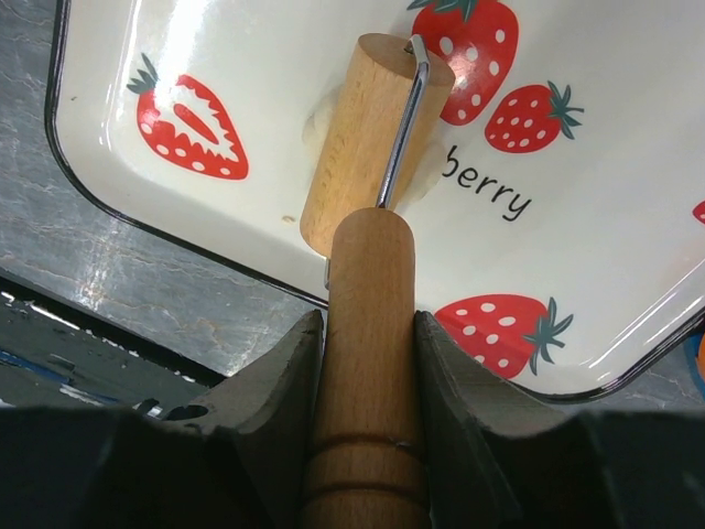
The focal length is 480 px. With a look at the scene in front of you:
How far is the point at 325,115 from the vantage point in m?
0.222

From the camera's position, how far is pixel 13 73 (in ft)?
0.764

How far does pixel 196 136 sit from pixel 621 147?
0.208m

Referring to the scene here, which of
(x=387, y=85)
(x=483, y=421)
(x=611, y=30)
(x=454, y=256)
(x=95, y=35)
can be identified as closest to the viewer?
(x=483, y=421)

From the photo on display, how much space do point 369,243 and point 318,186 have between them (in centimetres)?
6.7

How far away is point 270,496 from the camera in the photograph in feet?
0.263

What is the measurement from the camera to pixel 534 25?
0.197 meters

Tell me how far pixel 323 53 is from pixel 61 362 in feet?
0.956

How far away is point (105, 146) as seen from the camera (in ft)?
0.811

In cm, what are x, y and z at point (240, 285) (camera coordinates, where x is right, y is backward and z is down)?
(-6.9, -29.8, 1.3)

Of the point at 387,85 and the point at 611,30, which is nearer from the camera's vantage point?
the point at 387,85

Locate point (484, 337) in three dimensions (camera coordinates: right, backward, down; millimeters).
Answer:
(84, -300, 47)

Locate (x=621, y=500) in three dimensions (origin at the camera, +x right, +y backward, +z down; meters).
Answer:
(0.020, -0.035, 0.018)

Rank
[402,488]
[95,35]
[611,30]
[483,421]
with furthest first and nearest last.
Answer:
[95,35]
[611,30]
[402,488]
[483,421]

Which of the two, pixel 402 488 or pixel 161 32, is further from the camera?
pixel 161 32

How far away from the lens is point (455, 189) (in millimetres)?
244

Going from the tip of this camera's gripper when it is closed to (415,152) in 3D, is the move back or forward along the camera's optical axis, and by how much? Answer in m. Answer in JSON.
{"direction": "forward", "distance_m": 0.047}

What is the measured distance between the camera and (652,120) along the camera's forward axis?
8.42 inches

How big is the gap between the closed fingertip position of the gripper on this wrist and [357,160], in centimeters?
7.1

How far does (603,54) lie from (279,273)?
0.195 meters

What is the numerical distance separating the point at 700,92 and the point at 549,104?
66 mm

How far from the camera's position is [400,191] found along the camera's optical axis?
8.26 inches

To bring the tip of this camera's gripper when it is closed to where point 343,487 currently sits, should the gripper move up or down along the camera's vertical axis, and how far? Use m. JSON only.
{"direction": "down", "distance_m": 0.028}

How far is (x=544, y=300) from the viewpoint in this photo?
0.915 feet

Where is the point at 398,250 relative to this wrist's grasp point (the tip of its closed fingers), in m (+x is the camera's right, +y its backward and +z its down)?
(0.010, 0.000, -0.022)

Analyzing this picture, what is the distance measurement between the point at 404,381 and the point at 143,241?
0.220 meters

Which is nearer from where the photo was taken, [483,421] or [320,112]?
[483,421]
